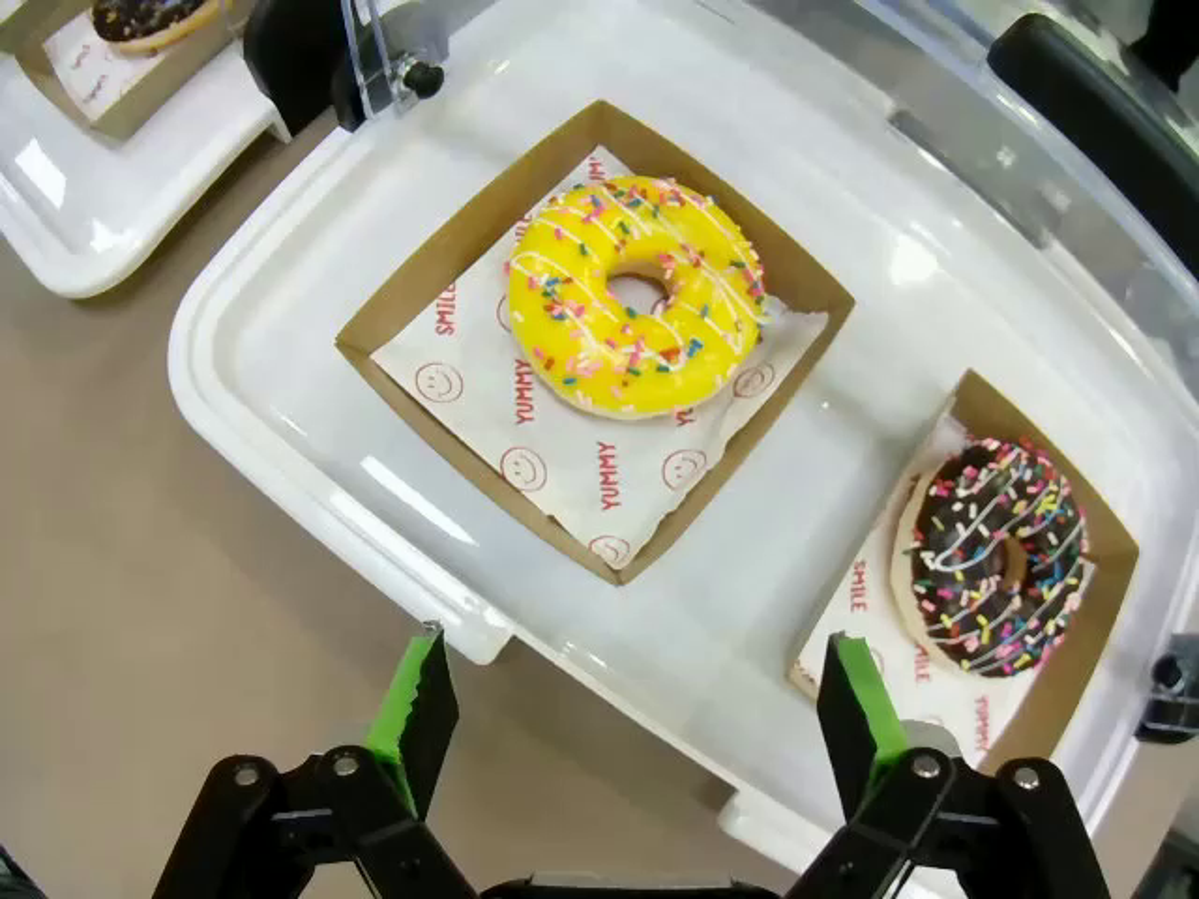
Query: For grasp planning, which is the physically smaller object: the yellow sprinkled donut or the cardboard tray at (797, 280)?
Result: yellow sprinkled donut
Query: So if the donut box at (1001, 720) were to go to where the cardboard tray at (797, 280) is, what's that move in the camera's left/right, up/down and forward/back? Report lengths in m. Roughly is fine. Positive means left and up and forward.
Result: 0.10, 0.18, 0.00
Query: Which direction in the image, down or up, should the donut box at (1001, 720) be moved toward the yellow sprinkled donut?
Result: up
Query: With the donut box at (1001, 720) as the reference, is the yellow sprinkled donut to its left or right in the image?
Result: left
